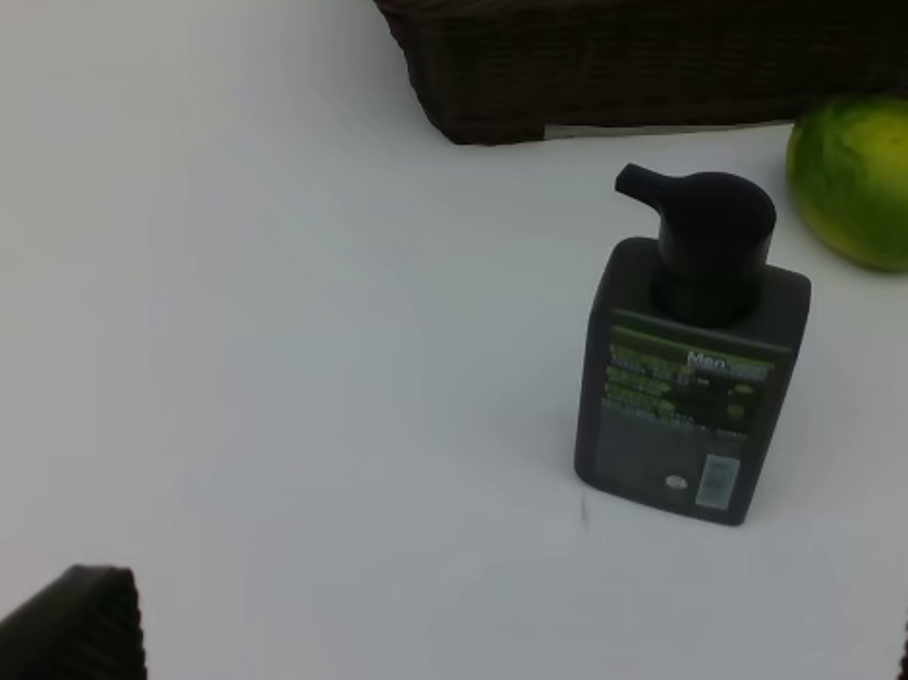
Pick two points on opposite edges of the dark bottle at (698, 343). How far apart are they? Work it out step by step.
True size ~ 6.1 cm
Edge pixels: (589, 322), (794, 362)
Size in the image = sqrt((794 - 589)**2 + (362 - 322)**2) = 209 px
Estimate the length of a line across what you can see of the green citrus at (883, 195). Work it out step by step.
True size ~ 7.0 cm
Edge pixels: (883, 97), (883, 269)
Size in the image = 269 - 97 = 172 px
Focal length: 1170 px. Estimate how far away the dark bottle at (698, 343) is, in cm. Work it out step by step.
Depth = focal length * true size / size in the image = 1170 * 6.1 / 209 = 34.1 cm
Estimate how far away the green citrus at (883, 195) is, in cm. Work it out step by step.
Depth = focal length * true size / size in the image = 1170 * 7.0 / 172 = 47.6 cm
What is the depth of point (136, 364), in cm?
45.6
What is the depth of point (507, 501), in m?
0.419
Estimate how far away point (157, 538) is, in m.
0.408
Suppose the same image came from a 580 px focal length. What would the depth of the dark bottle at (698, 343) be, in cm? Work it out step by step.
Depth = focal length * true size / size in the image = 580 * 6.1 / 209 = 16.9 cm
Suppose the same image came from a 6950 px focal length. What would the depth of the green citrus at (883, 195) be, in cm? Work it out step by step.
Depth = focal length * true size / size in the image = 6950 * 7.0 / 172 = 282.8 cm
